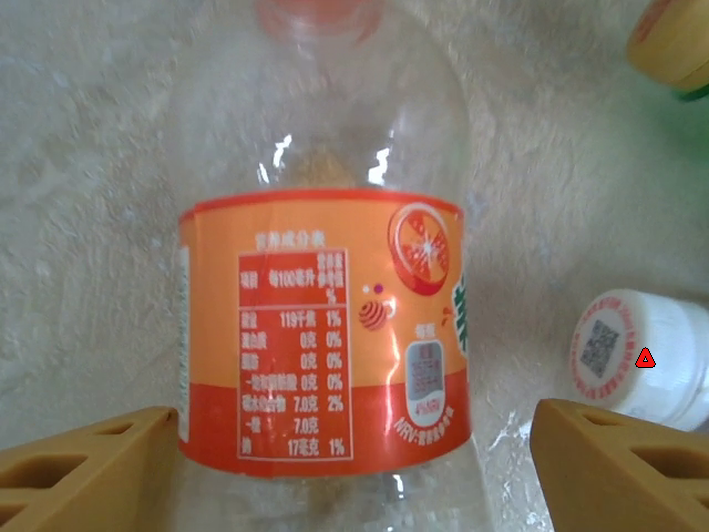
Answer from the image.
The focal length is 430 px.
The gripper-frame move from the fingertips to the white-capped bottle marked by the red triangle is 5.9 centimetres right, 1.7 centimetres up and 0.1 centimetres forward.
